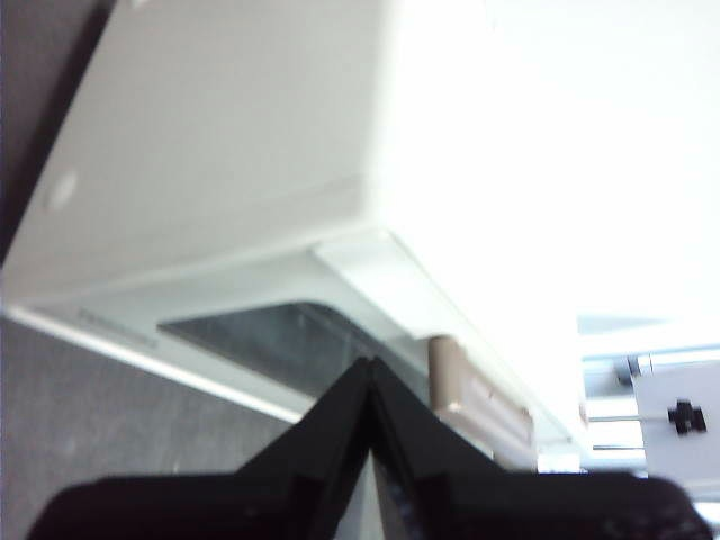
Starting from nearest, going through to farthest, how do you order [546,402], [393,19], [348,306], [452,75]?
[393,19], [348,306], [452,75], [546,402]

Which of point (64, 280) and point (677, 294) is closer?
point (64, 280)

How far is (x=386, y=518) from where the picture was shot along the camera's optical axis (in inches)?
4.03

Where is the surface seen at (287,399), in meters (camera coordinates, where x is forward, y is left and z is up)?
(0.338, 0.054, -0.086)

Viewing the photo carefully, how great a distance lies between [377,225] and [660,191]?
0.745 metres

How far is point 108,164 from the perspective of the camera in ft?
0.651

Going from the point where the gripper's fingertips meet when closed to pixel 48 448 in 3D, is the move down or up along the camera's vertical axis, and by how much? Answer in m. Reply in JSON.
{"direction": "down", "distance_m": 0.054}

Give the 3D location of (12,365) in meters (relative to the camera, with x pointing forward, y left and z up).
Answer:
(0.233, 0.162, -0.043)

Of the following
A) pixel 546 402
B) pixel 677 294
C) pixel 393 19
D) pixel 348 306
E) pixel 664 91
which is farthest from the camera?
pixel 677 294

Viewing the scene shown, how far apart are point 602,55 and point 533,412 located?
0.425 m

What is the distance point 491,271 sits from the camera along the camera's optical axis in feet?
0.679

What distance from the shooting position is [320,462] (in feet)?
0.265

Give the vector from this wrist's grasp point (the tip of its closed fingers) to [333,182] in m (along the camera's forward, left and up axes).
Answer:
(0.010, 0.010, 0.053)

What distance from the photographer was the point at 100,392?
0.882 feet

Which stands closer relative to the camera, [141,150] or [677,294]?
[141,150]

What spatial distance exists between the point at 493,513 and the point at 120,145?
198 mm

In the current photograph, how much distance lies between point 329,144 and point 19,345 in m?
0.192

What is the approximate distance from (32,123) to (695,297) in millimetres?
1157

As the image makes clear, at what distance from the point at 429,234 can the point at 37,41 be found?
254 millimetres

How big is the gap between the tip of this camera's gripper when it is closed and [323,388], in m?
0.267

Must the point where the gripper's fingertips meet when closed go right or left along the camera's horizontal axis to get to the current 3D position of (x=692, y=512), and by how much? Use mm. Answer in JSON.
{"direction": "right", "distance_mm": 32}

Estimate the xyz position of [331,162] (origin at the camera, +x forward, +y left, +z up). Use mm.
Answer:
(137, 10, 29)

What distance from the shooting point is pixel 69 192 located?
0.204 metres

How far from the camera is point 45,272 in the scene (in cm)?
18.7

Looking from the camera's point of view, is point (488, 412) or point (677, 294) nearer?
point (488, 412)

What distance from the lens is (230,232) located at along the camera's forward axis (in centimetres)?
14.6

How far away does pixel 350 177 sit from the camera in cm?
13.1
